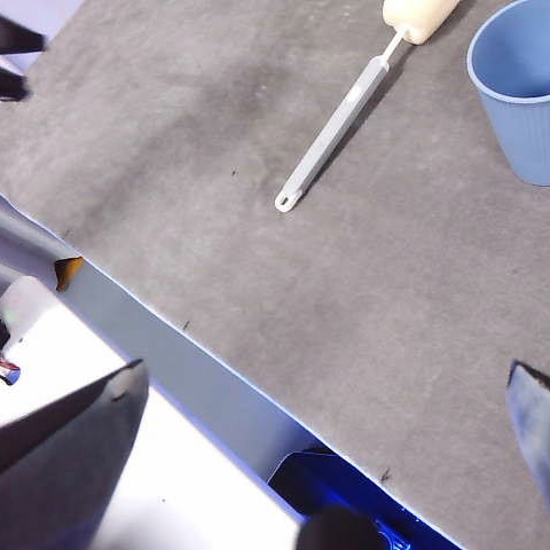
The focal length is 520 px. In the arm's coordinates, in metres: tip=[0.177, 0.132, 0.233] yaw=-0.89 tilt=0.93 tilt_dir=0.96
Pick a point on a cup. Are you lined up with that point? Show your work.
Cup: pixel (545, 86)
Where the gripper would land if lowered straight down: (454, 485)
Error right in the image ≈ 0.097 m
Error up in the image ≈ 0.245 m
Image right, in the arm's axes = (cos(yaw), sin(yaw)) = (cos(-0.89), sin(-0.89)) = (0.629, -0.777)
Image up, in the arm's axes = (-sin(yaw), cos(yaw)) = (0.777, 0.629)
Move = error right · image right + error up · image up = 0.097 · (0.629, -0.777) + 0.245 · (0.777, 0.629) = (0.251, 0.079) m
Target = tip + move = (0.177, 0.132) + (0.251, 0.079) = (0.428, 0.211) m
Distance to move = √(0.251² + 0.079²) = 0.263 m
Lined up (within 0.02 m)? 0.263 ≥ 0.02, so no
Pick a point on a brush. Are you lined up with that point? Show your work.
Brush: pixel (334, 132)
Where the gripper would land if lowered straight down: (454, 485)
Error right in the image ≈ -0.069 m
Error up in the image ≈ 0.286 m
Image right, in the arm's axes = (cos(yaw), sin(yaw)) = (cos(-0.89), sin(-0.89)) = (0.629, -0.777)
Image up, in the arm's axes = (-sin(yaw), cos(yaw)) = (0.777, 0.629)
Move = error right · image right + error up · image up = -0.069 · (0.629, -0.777) + 0.286 · (0.777, 0.629) = (0.179, 0.234) m
Target = tip + move = (0.177, 0.132) + (0.179, 0.234) = (0.356, 0.366) m
Distance to move = √(0.179² + 0.234²) = 0.295 m
Lined up (within 0.02 m)? 0.295 ≥ 0.02, so no
